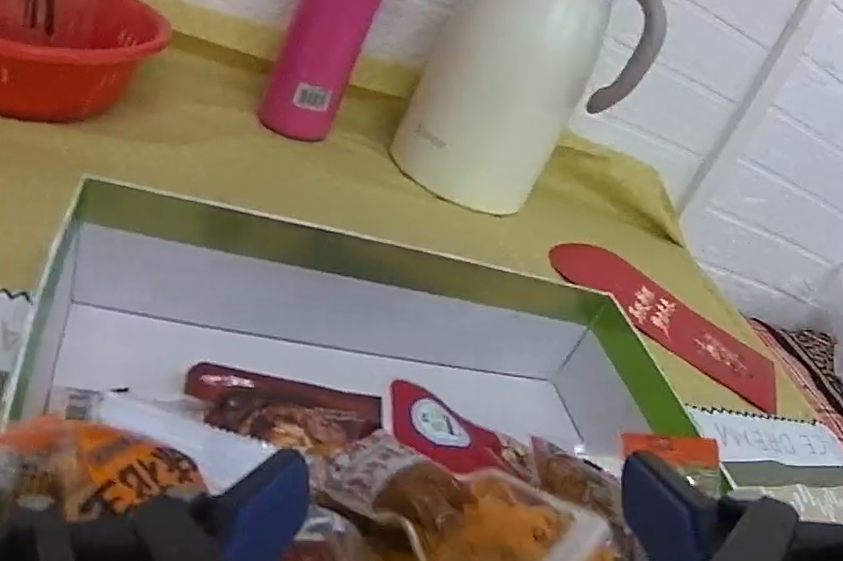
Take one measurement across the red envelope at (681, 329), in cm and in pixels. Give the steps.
Actual span ≈ 22.9 cm
Edges: (558, 245), (776, 394)
Span in pixels = √((776 − 558)² + (394 − 245)²) = 264 px
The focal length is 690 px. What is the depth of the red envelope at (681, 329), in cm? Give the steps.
Distance = focal length × actual span / span in pixels = 690 × 22.9 / 264 = 59.9 cm
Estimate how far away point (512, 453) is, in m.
0.293
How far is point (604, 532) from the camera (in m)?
0.212
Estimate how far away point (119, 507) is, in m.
0.130
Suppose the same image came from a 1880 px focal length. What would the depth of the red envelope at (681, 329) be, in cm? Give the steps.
Distance = focal length × actual span / span in pixels = 1880 × 22.9 / 264 = 163.1 cm
